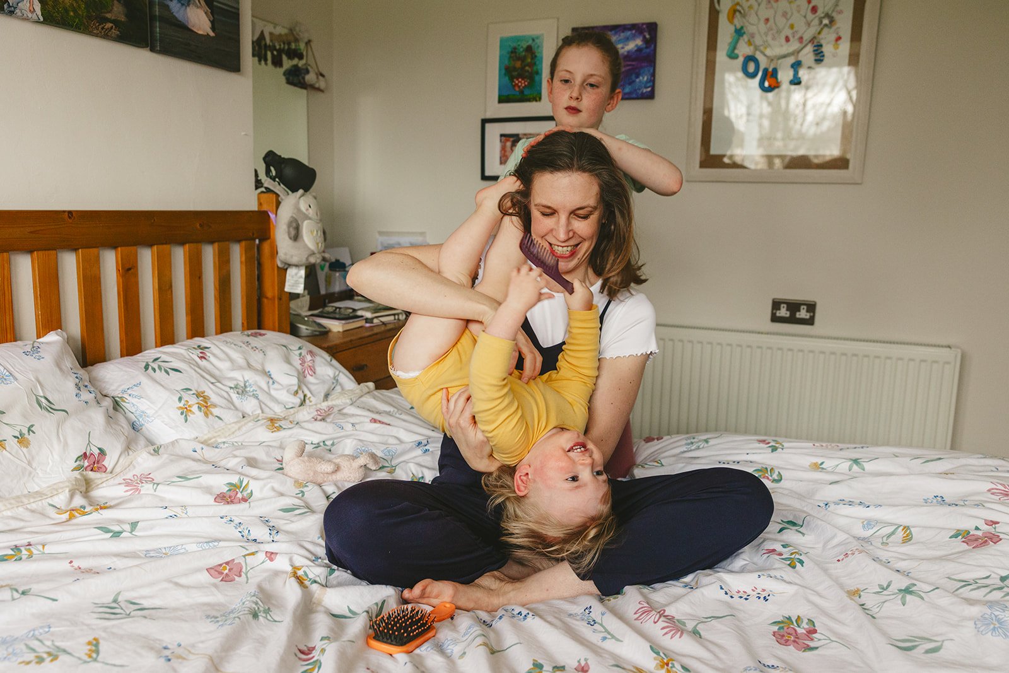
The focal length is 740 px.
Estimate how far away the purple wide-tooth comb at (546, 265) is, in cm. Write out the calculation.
Edges: (520, 240), (574, 288)
Physical size across the line of sight ≈ 13.6 cm
Apparent size = √((574 - 520)² + (288 - 240)²) = 72 px
Distance = focal length × physical size / apparent size = 740 × 13.6 / 72 = 139.8 cm
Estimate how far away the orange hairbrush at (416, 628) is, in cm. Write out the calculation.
Edges: (370, 624), (453, 616)
Physical size across the line of sight ≈ 11.0 cm
Apparent size = √((453 - 370)² + (624 - 616)²) = 83 px
Distance = focal length × physical size / apparent size = 740 × 11.0 / 83 = 98.1 cm
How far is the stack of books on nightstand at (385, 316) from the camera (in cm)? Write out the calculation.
Edges: (357, 310), (406, 316)
Physical size across the line of sight ≈ 19.2 cm
Apparent size = √((406 - 357)² + (316 - 310)²) = 49 px
Distance = focal length × physical size / apparent size = 740 × 19.2 / 49 = 290.0 cm
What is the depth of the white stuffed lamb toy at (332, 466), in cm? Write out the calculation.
Edges: (284, 451), (379, 467)
Physical size across the line of sight ≈ 19.7 cm
Apparent size = √((379 - 284)² + (467 - 451)²) = 96 px
Distance = focal length × physical size / apparent size = 740 × 19.7 / 96 = 151.9 cm
